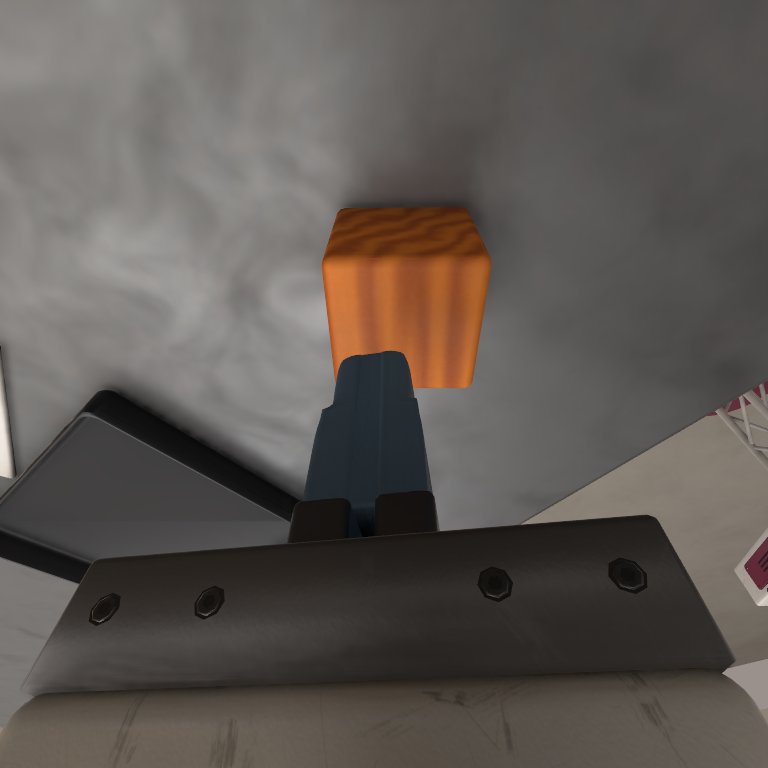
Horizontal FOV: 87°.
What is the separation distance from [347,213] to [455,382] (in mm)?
86

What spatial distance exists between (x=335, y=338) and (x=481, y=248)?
0.208 ft

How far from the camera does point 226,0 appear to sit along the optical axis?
0.14m

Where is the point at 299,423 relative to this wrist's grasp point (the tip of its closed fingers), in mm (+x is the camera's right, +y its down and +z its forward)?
(-57, 22, 143)

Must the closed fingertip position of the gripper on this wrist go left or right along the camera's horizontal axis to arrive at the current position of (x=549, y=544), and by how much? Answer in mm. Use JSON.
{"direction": "right", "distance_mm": 25}

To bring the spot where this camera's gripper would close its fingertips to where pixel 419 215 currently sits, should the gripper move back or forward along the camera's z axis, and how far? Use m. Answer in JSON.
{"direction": "forward", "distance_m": 0.040}

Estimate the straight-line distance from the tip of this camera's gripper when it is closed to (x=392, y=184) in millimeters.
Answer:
104

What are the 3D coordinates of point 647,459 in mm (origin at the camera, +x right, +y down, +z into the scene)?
(1047, 300, 1609)

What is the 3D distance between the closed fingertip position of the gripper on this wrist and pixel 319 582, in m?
0.07

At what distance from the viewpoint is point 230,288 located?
0.21 metres

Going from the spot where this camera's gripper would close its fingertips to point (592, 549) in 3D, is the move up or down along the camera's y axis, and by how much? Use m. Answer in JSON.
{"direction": "down", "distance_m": 0.019}

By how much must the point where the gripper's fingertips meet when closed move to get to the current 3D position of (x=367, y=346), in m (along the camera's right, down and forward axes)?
(-0.006, -0.020, 0.029)

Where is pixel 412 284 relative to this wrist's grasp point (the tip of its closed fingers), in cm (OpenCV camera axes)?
(1.0, -4.0, 1.2)

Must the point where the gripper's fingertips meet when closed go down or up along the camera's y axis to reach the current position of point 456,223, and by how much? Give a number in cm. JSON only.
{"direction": "up", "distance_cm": 7.0}

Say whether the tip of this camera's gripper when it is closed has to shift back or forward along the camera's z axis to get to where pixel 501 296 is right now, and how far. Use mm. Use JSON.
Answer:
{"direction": "forward", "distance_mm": 81}

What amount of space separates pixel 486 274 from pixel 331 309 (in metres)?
0.06

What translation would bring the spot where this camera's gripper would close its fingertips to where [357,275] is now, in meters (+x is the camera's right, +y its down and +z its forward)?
(-0.009, -0.043, 0.010)

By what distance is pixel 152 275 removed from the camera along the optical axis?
207 mm

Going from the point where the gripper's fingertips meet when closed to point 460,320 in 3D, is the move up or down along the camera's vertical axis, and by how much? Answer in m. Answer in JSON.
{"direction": "up", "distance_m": 0.029}

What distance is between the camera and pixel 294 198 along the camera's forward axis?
7.17 inches
